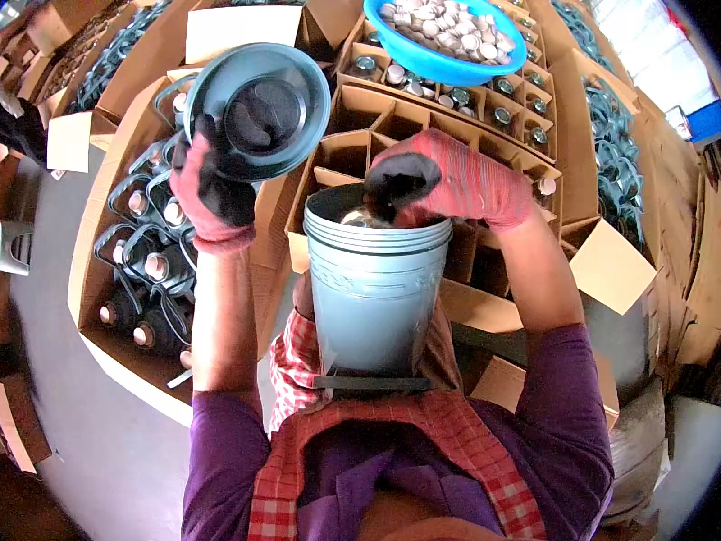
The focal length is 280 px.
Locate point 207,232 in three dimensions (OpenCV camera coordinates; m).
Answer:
(-0.133, -0.034, 0.217)

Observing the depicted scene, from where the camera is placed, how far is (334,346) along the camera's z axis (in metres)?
0.27

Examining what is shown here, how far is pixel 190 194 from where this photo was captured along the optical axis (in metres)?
0.19

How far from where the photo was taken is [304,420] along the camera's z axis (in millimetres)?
255

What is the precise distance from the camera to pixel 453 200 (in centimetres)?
19.6

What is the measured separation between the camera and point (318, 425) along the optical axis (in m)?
0.22

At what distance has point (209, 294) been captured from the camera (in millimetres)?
245

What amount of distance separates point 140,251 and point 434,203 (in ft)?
2.06

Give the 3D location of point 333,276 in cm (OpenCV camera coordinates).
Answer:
(-2.1, 0.4, 21.6)

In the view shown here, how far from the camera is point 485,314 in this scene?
0.62 meters

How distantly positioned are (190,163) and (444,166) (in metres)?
0.20

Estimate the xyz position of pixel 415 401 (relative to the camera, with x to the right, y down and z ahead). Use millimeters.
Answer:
(64, 145, 284)

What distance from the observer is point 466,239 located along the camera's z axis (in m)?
0.51

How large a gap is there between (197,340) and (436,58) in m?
0.64

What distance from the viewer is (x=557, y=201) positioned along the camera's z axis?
54.5cm

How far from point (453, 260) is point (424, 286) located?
0.35 metres
